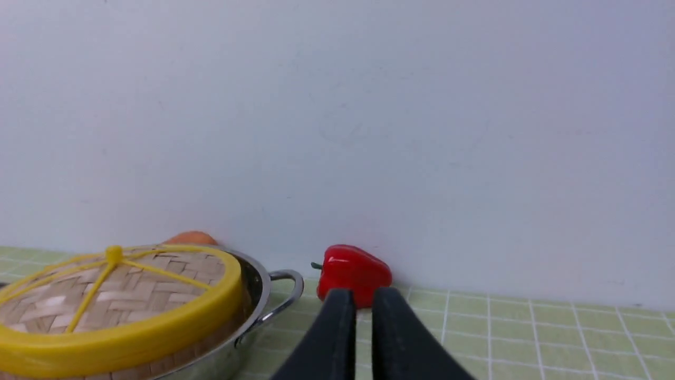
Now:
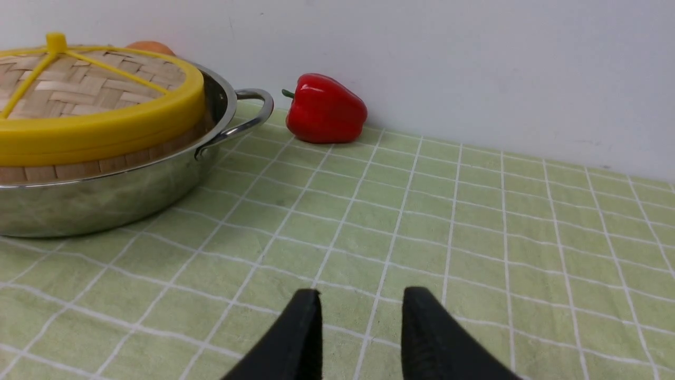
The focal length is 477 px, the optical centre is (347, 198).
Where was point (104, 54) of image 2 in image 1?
[154, 257]
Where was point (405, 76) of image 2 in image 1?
[423, 238]
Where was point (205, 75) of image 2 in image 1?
[242, 261]
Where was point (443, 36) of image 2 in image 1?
[452, 201]
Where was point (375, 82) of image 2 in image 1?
[396, 246]
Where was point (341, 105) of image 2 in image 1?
[367, 272]
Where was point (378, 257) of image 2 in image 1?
out of view
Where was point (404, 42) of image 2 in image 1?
[418, 209]
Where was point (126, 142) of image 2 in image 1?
[173, 341]
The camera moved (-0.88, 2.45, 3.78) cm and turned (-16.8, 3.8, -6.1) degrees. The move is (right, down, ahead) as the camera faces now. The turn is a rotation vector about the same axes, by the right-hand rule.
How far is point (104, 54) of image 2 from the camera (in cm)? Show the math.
In image 1: (154, 257)
Lens distortion: small
With the camera's turn undone = (154, 257) rotated by (16.8, -3.8, 6.1) degrees = (115, 92)
Shift in y = 92 − 54 = 38 px
Pixels from centre = 92 − 198 = -106 px
Depth = (focal length × move down − pixels from centre × move ahead) ÷ shift = (477 × 2.45 − (-106) × 3.78) ÷ 38 = (1168.65 − (-400.68)) ÷ 38 = 1569.33 ÷ 38 = 41.3 cm
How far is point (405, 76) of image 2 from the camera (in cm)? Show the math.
In image 1: (423, 238)
Lens distortion: small
With the camera's turn undone = (423, 238) rotated by (16.8, -3.8, 6.1) degrees = (394, 103)
Shift in y = 103 − 76 = 27 px
Pixels from centre = 103 − 198 = -95 px
Depth = (focal length × move down − pixels from centre × move ahead) ÷ shift = (477 × 2.45 − (-95) × 3.78) ÷ 27 = (1168.65 − (-359.1)) ÷ 27 = 1527.75 ÷ 27 = 56.6 cm
